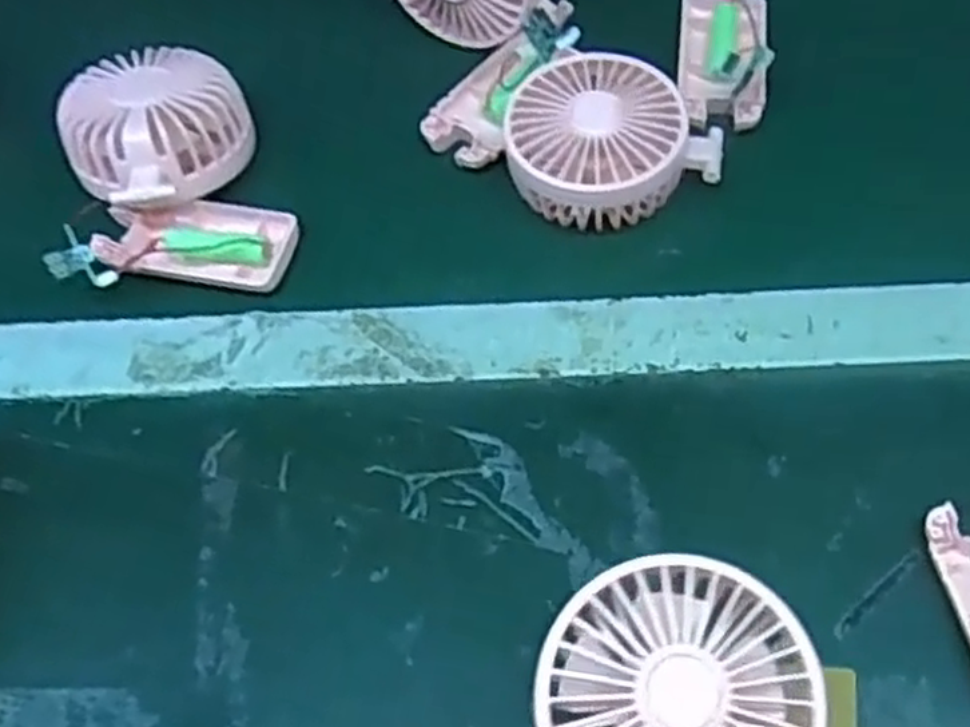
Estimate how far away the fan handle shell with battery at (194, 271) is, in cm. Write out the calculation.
Endpoints: (93, 234), (289, 263)
Actual size ≈ 9.6 cm
Size in pixels = √((289 − 93)² + (263 − 234)²) = 198 px
Focal length ≈ 990 px
Distance from the camera = focal length × actual size / size in pixels = 990 × 9.6 / 198 = 48.0 cm
